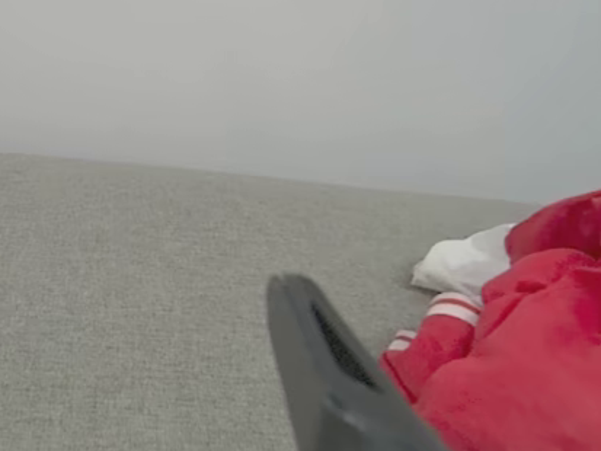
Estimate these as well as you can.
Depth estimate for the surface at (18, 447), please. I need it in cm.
24.0
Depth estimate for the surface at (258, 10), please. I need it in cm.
61.5
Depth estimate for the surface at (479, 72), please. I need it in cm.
69.5
